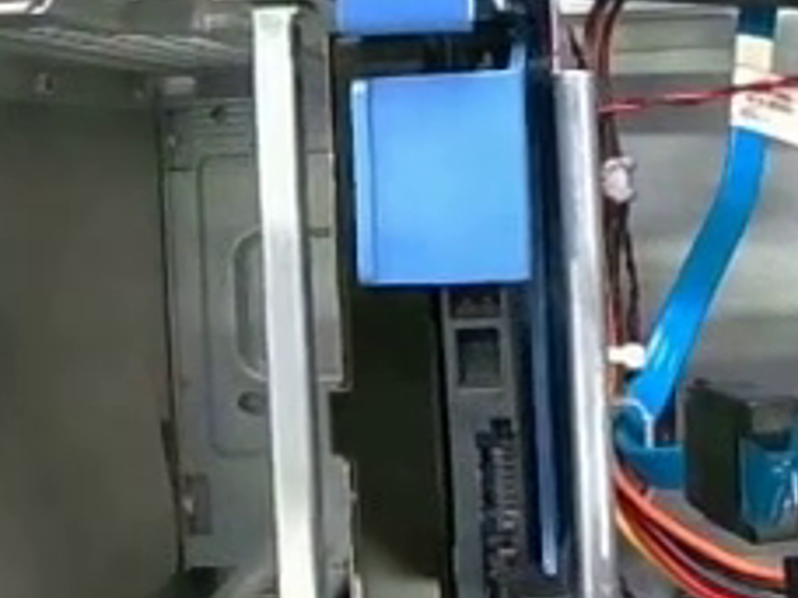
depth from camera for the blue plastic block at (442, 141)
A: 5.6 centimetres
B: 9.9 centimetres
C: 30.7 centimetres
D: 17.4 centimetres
D
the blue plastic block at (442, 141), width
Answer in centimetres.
2.2 centimetres
